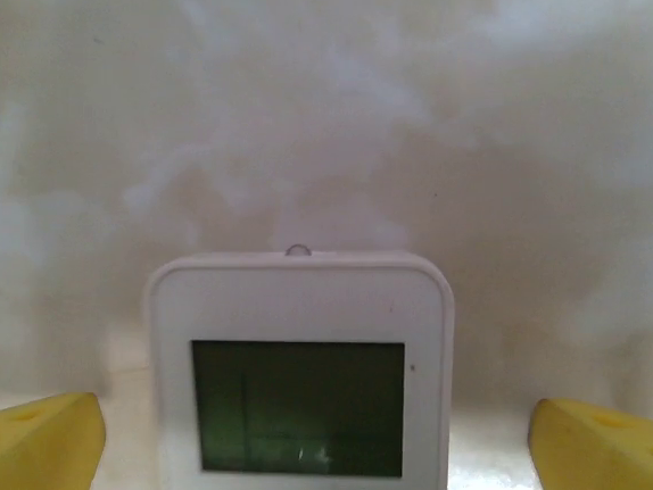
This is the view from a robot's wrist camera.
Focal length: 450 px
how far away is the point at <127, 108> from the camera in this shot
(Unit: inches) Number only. 4
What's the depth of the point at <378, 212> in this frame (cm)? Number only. 9
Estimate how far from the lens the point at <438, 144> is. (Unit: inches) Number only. 3
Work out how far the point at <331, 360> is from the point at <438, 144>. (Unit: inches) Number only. 2
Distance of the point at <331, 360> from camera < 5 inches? yes
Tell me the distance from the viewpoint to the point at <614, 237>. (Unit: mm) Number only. 88
